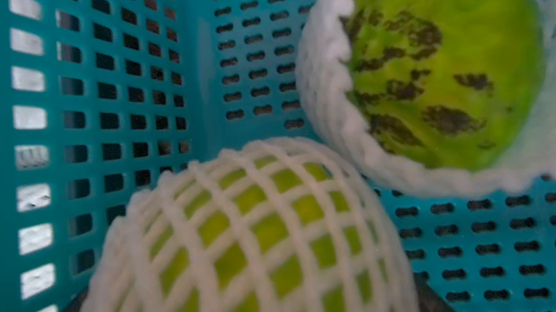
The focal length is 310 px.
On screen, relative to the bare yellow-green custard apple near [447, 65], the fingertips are lower.
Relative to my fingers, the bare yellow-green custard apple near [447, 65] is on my right.
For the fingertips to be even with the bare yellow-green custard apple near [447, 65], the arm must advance 0.7 in.
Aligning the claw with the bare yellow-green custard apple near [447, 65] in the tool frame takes 2.1 in to the right and 2.4 in up.
